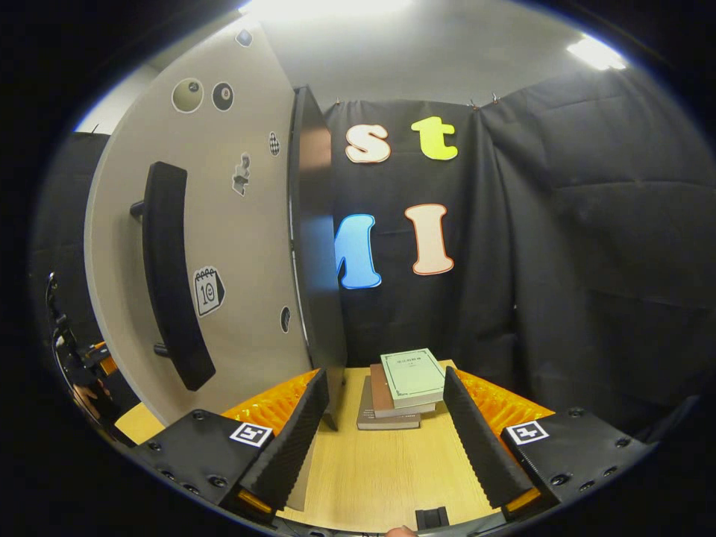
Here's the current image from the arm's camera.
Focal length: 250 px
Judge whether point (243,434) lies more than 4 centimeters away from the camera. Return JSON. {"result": true}
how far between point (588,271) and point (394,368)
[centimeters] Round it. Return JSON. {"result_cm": 67}
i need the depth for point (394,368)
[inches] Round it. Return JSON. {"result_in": 25}
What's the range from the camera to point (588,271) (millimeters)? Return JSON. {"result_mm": 443}
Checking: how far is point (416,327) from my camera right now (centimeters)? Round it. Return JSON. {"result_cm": 85}
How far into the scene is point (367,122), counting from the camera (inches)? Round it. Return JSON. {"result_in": 34}
